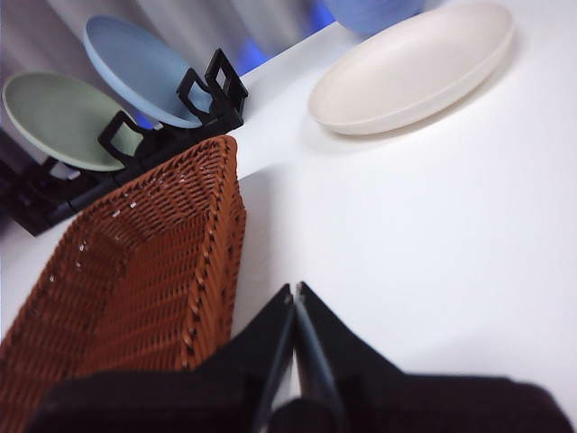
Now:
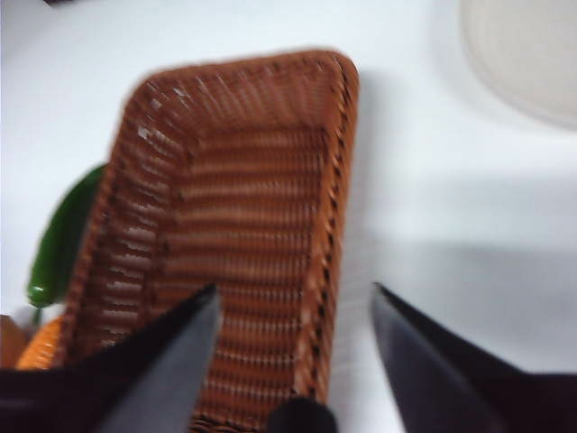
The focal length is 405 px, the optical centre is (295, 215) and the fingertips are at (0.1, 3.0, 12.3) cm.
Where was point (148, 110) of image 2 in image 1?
[86, 229]
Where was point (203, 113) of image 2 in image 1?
[133, 224]
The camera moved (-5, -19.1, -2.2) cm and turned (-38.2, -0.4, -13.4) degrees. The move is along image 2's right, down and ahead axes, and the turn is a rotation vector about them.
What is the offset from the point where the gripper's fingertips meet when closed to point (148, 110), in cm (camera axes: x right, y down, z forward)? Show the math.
In image 1: (86, 229)
Lens distortion: small
Corrected for the turn = (86, 229) rotated by (38.2, 0.4, 13.4) degrees = (70, -151)
Disparity in y = -151 - 110 = -261 px
Pixels from centre = -151 - 215 = -366 px
Depth = (focal length × move down - pixels from centre × move ahead) / disparity = (405 × (-19.1) - (-366) × (-2.2)) / (-261) = (-7735.5 - 805.2) / (-261) = -8540.7 / (-261) = 32.7 cm
Right of the camera = (x - centre x) × depth / focal length = (148 - 295) × 32.7 / 405 = -11.9 cm
Down from the camera = (y - centre y) × depth / focal length = (110 - 215) × 32.7 / 405 = -8.5 cm
From the fingertips = (right, down, depth) - fingertips = (-11.9, -8.5, 32.7) - (0.1, 3.0, 12.3) = (-12.0, -11.5, 20.4) cm
Would closing now pinch that exact spot? no
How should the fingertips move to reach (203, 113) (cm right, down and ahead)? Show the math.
In image 1: (133, 224)
Lens distortion: small
Corrected for the turn = (133, 224) rotated by (38.2, 0.4, 13.4) degrees = (131, -142)
Disparity in y = -142 - 113 = -255 px
Pixels from centre = -142 - 215 = -357 px
Depth = (focal length × move down - pixels from centre × move ahead) / disparity = (405 × (-19.1) - (-357) × (-2.2)) / (-255) = (-7735.5 - 785.4) / (-255) = -8520.9 / (-255) = 33.4 cm
Right of the camera = (x - centre x) × depth / focal length = (203 - 295) × 33.4 / 405 = -7.6 cm
Down from the camera = (y - centre y) × depth / focal length = (113 - 215) × 33.4 / 405 = -8.4 cm
From the fingertips = (right, down, depth) - fingertips = (-7.6, -8.4, 33.4) - (0.1, 3.0, 12.3) = (-7.7, -11.4, 21.1) cm
Would closing now pinch that exact spot? no
